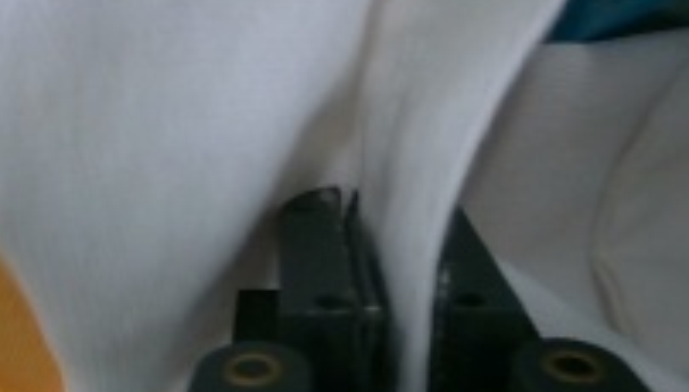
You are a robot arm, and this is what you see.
**Give the depth of the surface at 486,284 relative to the camera.**
The surface at 486,284 sits 8.4 cm from the camera.

**Guess how far the surface at 475,264 is from the lens.**
From where the picture was taken, the surface at 475,264 is about 8.8 cm away.

**How far do you reckon the surface at 332,35 is from the surface at 486,359?**
The estimated distance from the surface at 486,359 to the surface at 332,35 is 4.8 cm.

**Is the surface at 237,52 nearer the camera than the surface at 486,359, or is it the reverse?**
Of the surface at 237,52 and the surface at 486,359, the camera is closer to the surface at 486,359.

**Find the distance between the surface at 237,52 and the surface at 332,253.**
Going straight from the surface at 237,52 to the surface at 332,253 covers 4.2 cm.

**Straight-line distance, the surface at 168,66 to the surface at 475,264?**
The straight-line distance between the surface at 168,66 and the surface at 475,264 is 5.7 cm.

**Let me know the depth of the surface at 332,35.**
The estimated depth of the surface at 332,35 from the camera is 10.1 cm.

